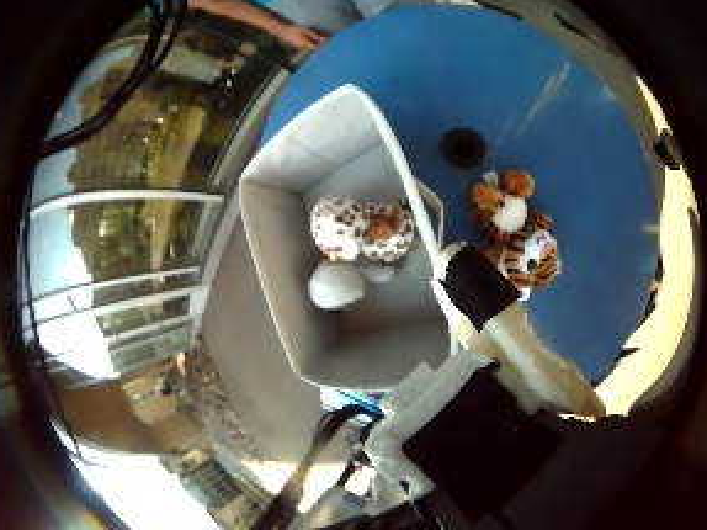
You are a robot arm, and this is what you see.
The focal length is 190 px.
Report the depth value at point (429,351). Give it in centimeters. A rough figure will do. Tell me briefly. Point (429,351) sits about 21 centimeters away.
Point (365,373) further away than point (311,289)? No
Checking: how far is point (432,146) from my camera right now? Give it in centimeters. A rough figure will do. Tell me briefly. The camera is 26 centimeters from point (432,146).
how far apart point (429,351) and point (432,146)
Give it in centimeters. A rough figure will do. Tell me briefly. That's roughly 31 centimeters.
